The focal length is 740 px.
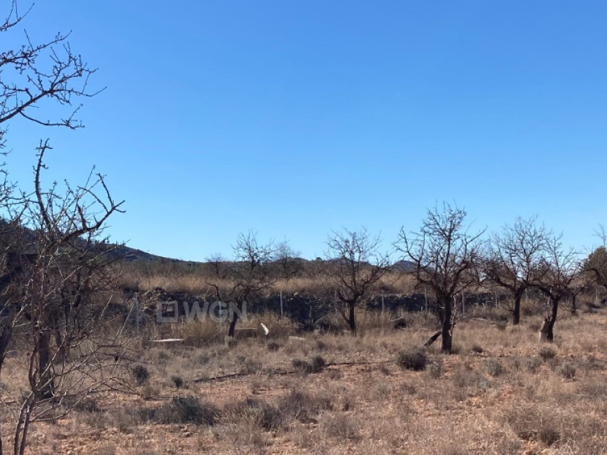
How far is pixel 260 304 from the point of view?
40014 millimetres

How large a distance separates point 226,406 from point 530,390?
19.2 ft

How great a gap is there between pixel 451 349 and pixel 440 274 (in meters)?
2.61

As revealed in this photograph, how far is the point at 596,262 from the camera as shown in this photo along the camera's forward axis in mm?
38403

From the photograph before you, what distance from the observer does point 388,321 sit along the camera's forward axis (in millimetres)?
36239

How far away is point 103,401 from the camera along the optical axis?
14490mm

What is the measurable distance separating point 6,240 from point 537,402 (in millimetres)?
9587

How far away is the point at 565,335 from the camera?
29.0 metres

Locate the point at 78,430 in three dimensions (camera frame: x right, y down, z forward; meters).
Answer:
(-3.76, 3.39, 11.78)

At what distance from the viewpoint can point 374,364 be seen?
67.9ft

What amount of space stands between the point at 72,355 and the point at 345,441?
15.0 feet

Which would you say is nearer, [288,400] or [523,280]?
[288,400]

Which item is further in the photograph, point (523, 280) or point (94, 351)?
point (523, 280)

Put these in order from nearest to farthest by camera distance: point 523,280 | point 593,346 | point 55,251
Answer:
point 55,251 → point 593,346 → point 523,280

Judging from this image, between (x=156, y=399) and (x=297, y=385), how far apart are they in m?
3.35

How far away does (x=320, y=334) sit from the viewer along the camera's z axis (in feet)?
104

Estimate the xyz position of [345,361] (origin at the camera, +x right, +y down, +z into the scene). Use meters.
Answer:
(1.20, 3.93, 21.62)

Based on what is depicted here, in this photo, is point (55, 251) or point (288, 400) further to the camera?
point (288, 400)

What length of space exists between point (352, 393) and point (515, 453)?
605 centimetres

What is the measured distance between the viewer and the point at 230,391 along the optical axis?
15922 mm

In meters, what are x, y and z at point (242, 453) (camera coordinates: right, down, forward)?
(-0.81, 3.01, 9.60)

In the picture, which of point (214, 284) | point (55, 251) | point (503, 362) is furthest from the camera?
point (214, 284)

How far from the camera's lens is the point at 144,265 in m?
46.7
